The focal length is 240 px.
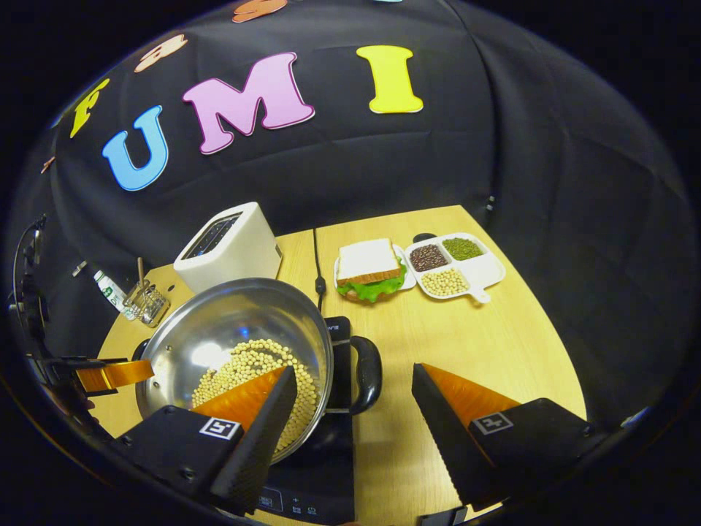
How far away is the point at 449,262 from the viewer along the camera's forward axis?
395mm

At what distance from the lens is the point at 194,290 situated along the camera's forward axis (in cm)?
35.7

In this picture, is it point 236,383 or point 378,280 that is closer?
point 236,383

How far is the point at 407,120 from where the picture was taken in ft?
1.929

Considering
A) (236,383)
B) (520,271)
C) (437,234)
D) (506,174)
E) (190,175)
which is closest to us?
(236,383)

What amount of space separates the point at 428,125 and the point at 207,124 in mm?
694

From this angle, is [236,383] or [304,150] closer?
[236,383]

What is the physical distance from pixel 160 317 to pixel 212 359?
37.6cm

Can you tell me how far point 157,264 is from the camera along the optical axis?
0.750 metres

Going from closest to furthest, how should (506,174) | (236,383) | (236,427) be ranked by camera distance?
(236,427)
(236,383)
(506,174)

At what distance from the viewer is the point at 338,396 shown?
8.64 inches

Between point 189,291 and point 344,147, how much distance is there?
0.665 metres

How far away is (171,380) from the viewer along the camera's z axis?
8.47 inches

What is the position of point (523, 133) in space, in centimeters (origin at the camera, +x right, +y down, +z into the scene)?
(57.3, -49.8, 49.5)

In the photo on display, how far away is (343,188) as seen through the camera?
719 mm

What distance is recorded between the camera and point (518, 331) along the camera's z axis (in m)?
0.259

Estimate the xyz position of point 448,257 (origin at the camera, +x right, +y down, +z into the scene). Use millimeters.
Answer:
(178, -12, 400)

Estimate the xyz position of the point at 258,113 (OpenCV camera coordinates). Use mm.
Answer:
(-272, -504, 518)

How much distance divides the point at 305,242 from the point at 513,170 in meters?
0.764

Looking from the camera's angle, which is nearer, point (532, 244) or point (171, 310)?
point (171, 310)

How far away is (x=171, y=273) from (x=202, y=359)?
605 mm

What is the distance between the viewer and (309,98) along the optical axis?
1.690 ft

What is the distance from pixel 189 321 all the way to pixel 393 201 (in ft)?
2.321
